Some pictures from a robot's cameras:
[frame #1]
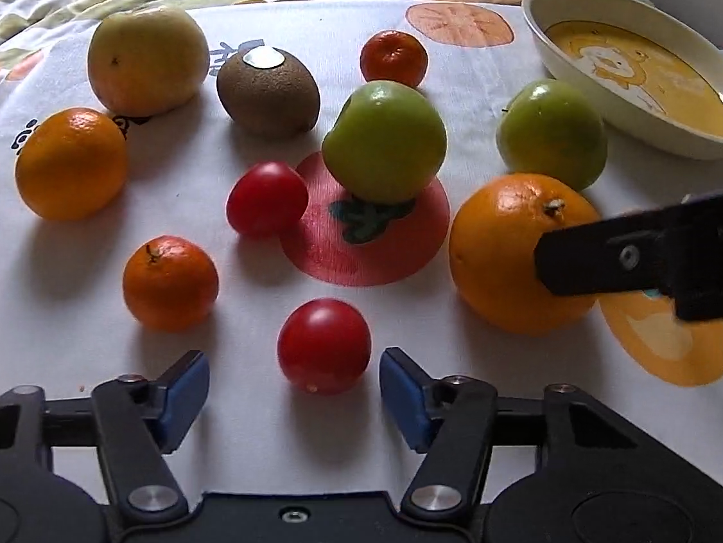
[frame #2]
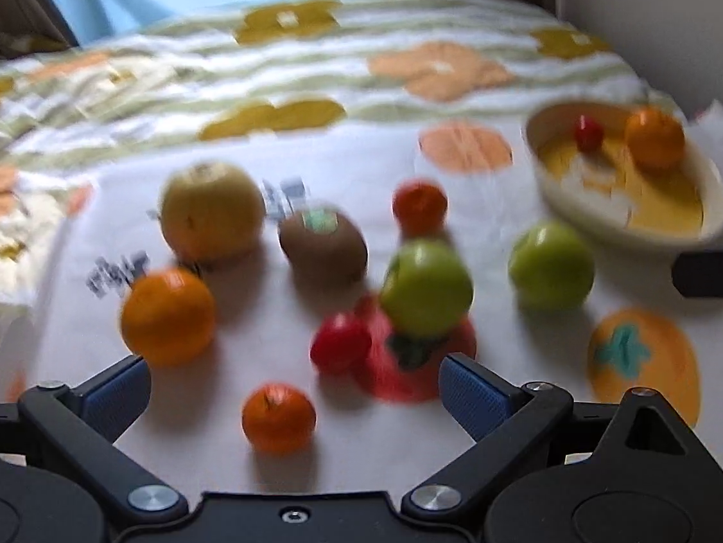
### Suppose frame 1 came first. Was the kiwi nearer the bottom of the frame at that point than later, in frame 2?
no

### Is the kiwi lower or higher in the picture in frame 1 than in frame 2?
higher

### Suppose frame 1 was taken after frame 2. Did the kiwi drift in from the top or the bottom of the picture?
the bottom

